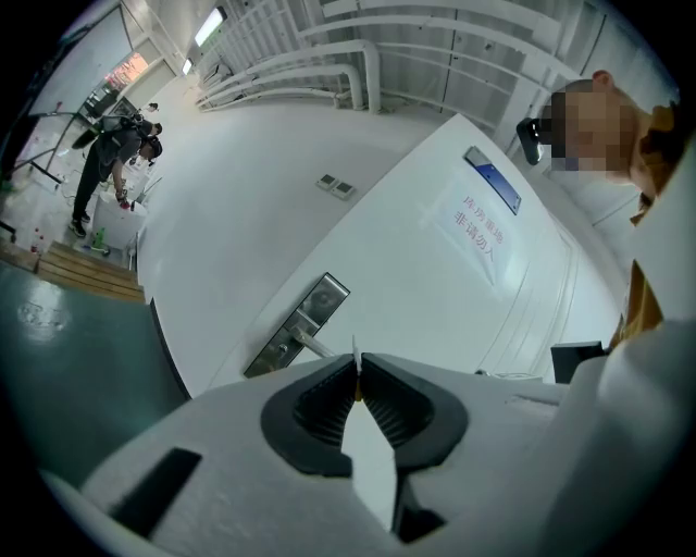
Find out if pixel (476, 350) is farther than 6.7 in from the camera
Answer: yes
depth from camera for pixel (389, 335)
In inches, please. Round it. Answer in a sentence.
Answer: Relative to the camera, pixel (389, 335) sits at a depth of 14 in.
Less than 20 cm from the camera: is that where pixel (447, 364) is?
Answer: no
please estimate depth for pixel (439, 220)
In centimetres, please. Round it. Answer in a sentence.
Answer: The camera is separated from pixel (439, 220) by 39 cm.
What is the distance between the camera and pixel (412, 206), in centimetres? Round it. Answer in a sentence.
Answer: Pixel (412, 206) lies at roughly 39 cm from the camera.
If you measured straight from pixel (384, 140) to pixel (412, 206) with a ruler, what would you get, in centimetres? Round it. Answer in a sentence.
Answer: Between pixel (384, 140) and pixel (412, 206), the distance is 75 cm.
